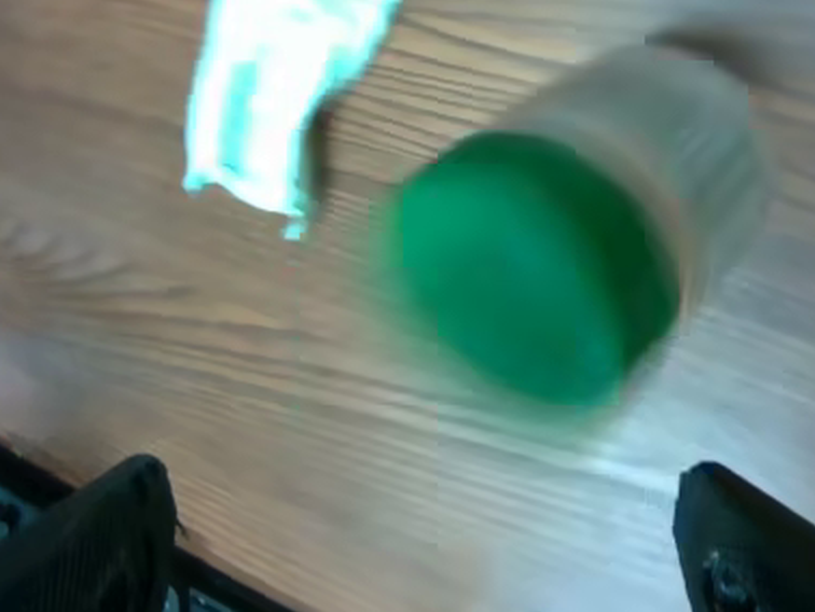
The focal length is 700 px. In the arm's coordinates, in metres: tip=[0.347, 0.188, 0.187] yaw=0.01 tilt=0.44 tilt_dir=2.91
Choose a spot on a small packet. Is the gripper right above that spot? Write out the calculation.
Small packet: at (300, 7)
Going straight down, the gripper lands at: (651, 182)
Gap right in the image: about -0.140 m
Gap up in the image: about 0.060 m
Image right, in the arm's axes = (cos(yaw), sin(yaw)) = (cos(0.01), sin(0.01)) = (1.000, 0.010)
Image up, in the arm's axes = (-sin(yaw), cos(yaw)) = (-0.010, 1.000)
Move = gap right * image right + gap up * image up = -0.140 * (1.000, 0.010) + 0.060 * (-0.010, 1.000) = (-0.141, 0.059) m
Goal = tip + move = (0.347, 0.188) + (-0.141, 0.059) = (0.206, 0.247) m
Distance to move = sqrt((-0.141)^2 + 0.059^2) = 0.153 m
Lined up (within 0.02 m)? 0.153 >= 0.02, so no
